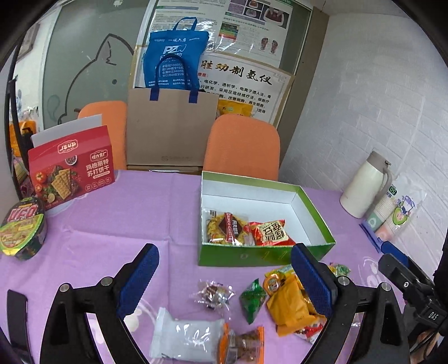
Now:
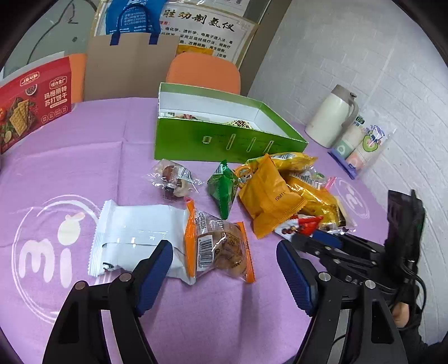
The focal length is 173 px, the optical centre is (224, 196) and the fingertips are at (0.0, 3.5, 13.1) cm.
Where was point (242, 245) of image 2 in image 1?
[258, 349]
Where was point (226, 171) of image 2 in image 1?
[256, 288]
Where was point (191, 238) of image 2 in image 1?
[223, 347]
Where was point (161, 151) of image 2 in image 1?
[204, 261]
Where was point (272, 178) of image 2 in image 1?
[295, 303]
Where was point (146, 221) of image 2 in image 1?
[193, 331]
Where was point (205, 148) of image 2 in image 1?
[242, 260]
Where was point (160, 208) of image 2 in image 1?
[203, 324]
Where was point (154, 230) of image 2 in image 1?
[198, 339]
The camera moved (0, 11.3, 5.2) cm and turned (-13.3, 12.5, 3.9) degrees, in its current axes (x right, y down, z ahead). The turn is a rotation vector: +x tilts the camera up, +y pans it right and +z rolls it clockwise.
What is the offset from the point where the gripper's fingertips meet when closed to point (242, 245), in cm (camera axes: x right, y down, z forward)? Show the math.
Match in image 1: (258, 349)
Lens distortion: too large to triangulate
Depth by eye ≈ 14.8 cm
Right of the camera = (x - centre x) × depth / focal length = (242 - 224) × 14.8 / 173 = 1.5 cm
Down from the camera = (y - centre y) × depth / focal length = (245 - 196) × 14.8 / 173 = 4.2 cm
Offset = (right, down, depth) - fingertips = (1.5, 4.2, 14.8) - (0.0, 3.5, 13.1) = (1.5, 0.7, 1.7) cm
Between the fingers? maybe
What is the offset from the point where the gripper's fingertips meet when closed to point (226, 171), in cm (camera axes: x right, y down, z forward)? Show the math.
Match in image 1: (256, 288)
Lens distortion: too large to triangulate
Depth by eye ≈ 19.9 cm
Right of the camera = (x - centre x) × depth / focal length = (226 - 224) × 19.9 / 173 = 0.2 cm
Down from the camera = (y - centre y) × depth / focal length = (171 - 196) × 19.9 / 173 = -2.9 cm
Offset = (right, down, depth) - fingertips = (0.2, -2.9, 19.9) - (0.0, 3.5, 13.1) = (0.2, -6.4, 6.8) cm
Between the fingers? no
